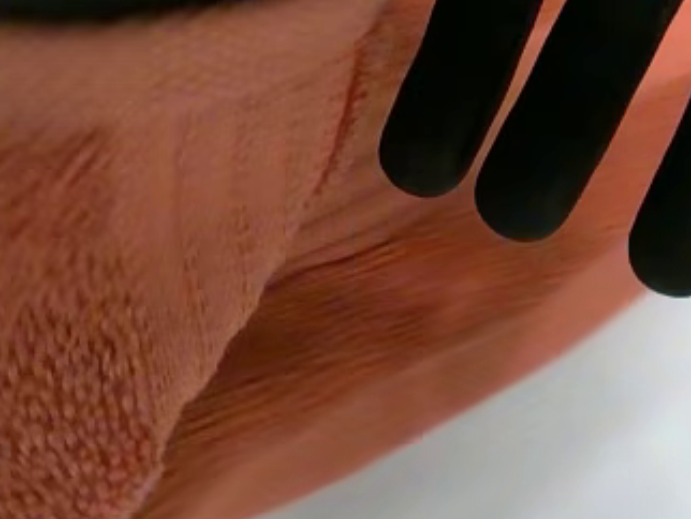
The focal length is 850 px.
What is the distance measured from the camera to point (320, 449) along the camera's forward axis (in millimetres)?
199

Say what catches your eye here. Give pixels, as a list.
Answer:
- towel [18,316]

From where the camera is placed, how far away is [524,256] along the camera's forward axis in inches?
8.60

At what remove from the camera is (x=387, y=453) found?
207mm

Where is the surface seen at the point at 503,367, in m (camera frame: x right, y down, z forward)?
(0.041, 0.028, 0.215)

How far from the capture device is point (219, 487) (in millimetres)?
189

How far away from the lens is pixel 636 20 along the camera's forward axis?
0.124 metres

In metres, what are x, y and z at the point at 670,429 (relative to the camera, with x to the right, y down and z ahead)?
(0.091, 0.048, 0.229)

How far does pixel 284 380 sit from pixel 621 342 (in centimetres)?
9.5

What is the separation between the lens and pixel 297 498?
0.201m

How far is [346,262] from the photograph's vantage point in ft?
0.671

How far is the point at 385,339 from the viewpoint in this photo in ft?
0.660
